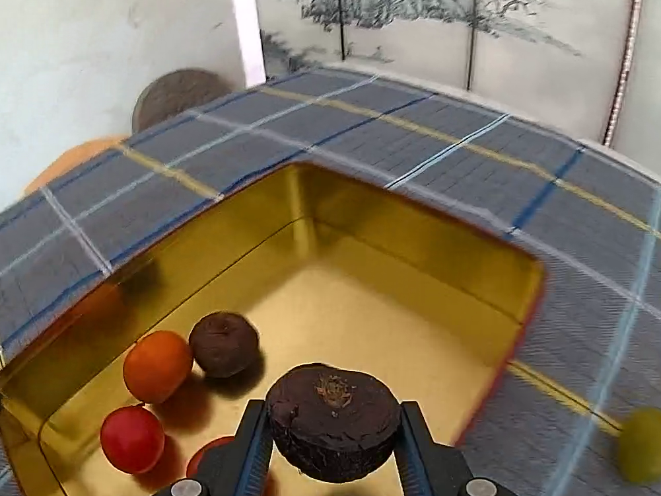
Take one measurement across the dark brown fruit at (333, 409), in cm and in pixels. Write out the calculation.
Physical size ~ 3.2 cm
Opposite edges: (318, 480), (343, 369)
Size in the image = sqrt((343 - 318)**2 + (480 - 369)**2) = 114 px
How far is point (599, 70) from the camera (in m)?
0.559
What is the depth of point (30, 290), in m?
0.264
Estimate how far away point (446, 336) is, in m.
0.213
